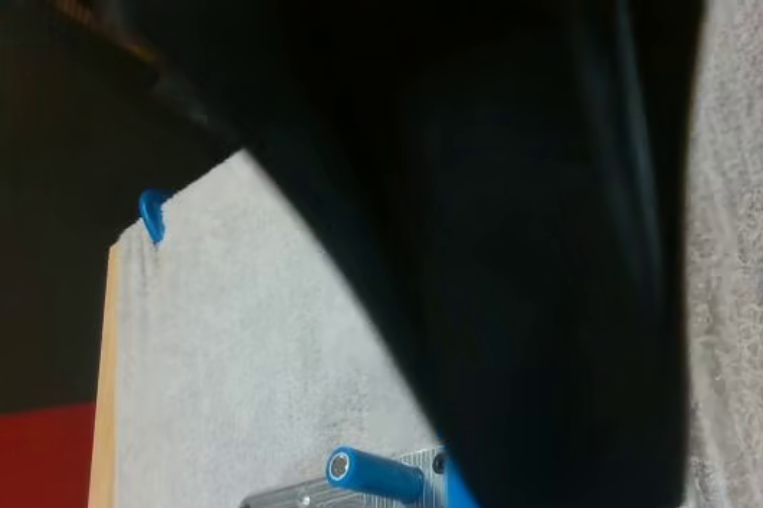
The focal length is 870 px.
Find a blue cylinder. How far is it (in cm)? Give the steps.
Location: (356, 471)
Edges: (371, 492), (379, 457)
Apparent size = sqrt((379 - 371)**2 + (492 - 457)**2) = 36 px
Physical size ~ 1.6 cm
Depth = focal length * physical size / apparent size = 870 * 1.6 / 36 = 38.7 cm
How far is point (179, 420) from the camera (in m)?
0.654
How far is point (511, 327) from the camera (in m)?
0.090
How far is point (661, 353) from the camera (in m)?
0.093
